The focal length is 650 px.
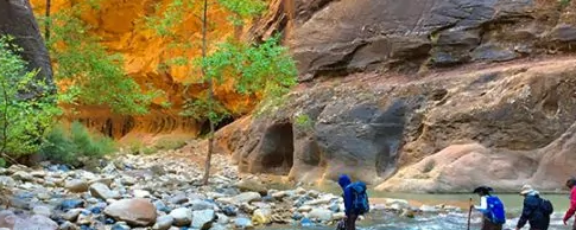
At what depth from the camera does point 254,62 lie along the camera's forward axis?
18.8 meters

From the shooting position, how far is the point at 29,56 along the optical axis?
18.2m

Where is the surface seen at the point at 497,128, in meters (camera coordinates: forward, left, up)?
(20.76, -6.60, -0.43)

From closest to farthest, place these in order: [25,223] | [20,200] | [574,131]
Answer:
1. [25,223]
2. [20,200]
3. [574,131]

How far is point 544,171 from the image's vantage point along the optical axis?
19094mm

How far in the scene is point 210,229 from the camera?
37.8 ft

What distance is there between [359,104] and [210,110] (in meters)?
7.10

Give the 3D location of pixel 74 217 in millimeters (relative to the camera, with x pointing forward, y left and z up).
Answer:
(10627, 3515, -1689)

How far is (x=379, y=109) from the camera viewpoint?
23.7 m

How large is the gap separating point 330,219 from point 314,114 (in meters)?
12.0

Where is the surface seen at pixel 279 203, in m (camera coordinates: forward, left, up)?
(15.62, 0.20, -2.12)

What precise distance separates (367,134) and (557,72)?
21.4ft

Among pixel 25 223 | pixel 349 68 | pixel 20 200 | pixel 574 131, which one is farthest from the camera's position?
pixel 349 68

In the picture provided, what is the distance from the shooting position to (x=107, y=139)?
28.5 meters

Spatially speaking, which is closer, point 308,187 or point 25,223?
point 25,223

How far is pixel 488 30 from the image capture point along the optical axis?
82.7 feet

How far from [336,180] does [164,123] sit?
87.2 feet

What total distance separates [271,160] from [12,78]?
54.5ft

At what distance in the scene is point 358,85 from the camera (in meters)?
25.7

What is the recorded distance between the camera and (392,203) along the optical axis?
53.1 feet

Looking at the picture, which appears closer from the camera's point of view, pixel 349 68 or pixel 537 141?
pixel 537 141

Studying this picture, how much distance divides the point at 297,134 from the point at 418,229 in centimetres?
1296
